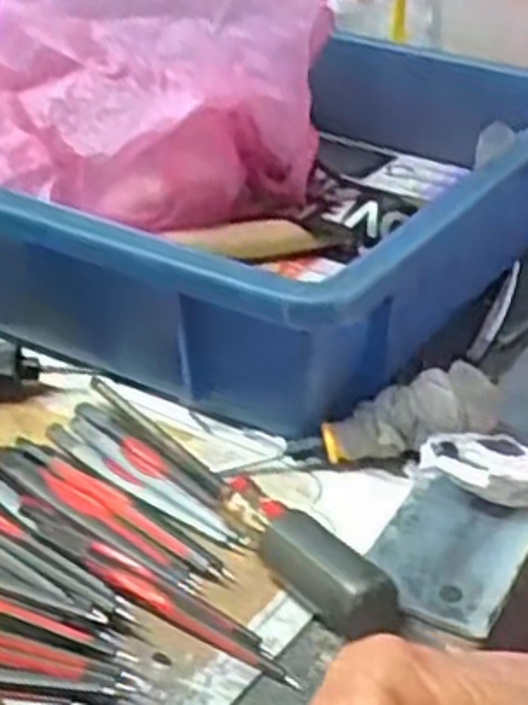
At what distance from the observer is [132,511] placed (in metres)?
0.388

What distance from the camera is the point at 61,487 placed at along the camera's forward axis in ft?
1.310

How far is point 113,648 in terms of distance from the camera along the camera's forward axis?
33.4cm

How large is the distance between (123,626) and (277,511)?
6.4 centimetres

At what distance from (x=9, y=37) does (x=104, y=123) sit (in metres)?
0.090

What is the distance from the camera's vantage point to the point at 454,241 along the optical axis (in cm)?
47.2

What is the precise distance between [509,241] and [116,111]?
19.5 cm

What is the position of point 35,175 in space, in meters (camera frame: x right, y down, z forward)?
(-0.105, -0.079, 0.535)

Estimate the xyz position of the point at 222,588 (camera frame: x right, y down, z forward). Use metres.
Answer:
(-0.014, 0.081, 0.362)

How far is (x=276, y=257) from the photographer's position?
561 mm

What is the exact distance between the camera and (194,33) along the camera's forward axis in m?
0.562

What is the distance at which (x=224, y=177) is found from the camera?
565 millimetres

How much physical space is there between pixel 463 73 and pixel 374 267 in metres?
0.267

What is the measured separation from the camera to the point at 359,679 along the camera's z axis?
0.218 meters

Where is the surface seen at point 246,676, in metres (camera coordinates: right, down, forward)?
(-0.006, 0.101, 0.326)

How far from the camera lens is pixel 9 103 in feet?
1.807

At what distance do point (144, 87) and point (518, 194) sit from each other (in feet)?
0.586
